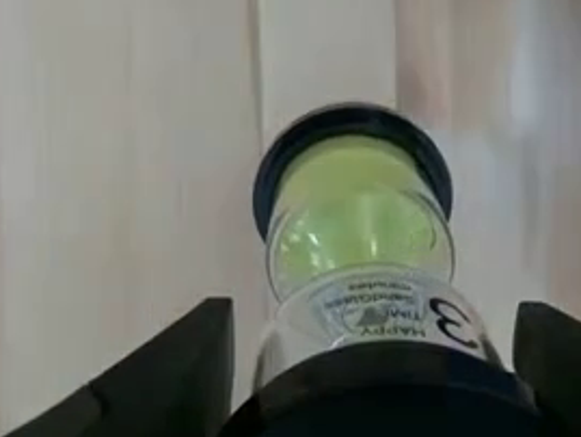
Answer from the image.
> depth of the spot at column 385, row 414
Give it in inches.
around 2.9 inches
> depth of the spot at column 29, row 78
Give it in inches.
around 9.4 inches
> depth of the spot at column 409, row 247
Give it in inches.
around 4.4 inches
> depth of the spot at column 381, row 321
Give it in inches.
around 3.3 inches
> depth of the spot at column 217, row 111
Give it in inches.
around 9.1 inches
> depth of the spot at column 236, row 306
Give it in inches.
around 9.1 inches
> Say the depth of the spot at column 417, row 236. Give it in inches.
around 4.5 inches
